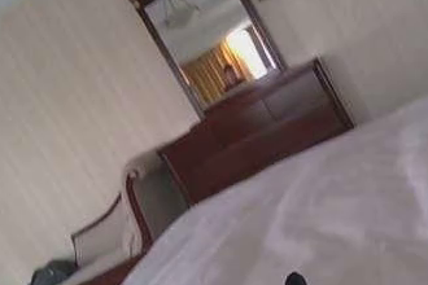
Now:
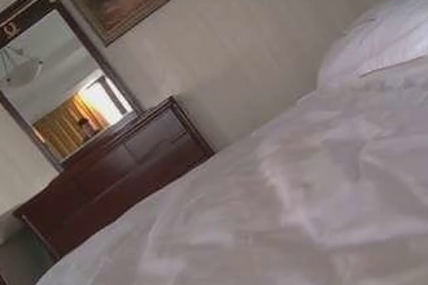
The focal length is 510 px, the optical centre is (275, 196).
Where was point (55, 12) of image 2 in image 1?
out of view
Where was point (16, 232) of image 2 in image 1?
[156, 168]
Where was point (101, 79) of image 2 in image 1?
[249, 28]
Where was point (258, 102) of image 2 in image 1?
[403, 72]
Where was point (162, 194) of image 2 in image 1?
[295, 164]
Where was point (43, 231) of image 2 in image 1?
[179, 172]
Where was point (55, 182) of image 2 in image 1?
[196, 128]
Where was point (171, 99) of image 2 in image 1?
[316, 60]
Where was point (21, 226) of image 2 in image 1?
[161, 163]
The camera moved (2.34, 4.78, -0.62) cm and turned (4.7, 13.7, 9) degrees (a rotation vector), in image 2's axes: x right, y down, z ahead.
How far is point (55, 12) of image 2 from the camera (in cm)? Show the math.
Match in image 1: out of view, so can't triangulate
Depth ≈ 318.5 cm
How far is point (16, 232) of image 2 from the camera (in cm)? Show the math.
Match in image 1: (156, 168)
Lens distortion: small
Corrected for the turn = (156, 168) rotated by (-4.7, -13.7, -9) degrees = (18, 240)
Parallax in y = 240 − 232 = 8 px, too small to triangulate
Depth ≈ 295.5 cm
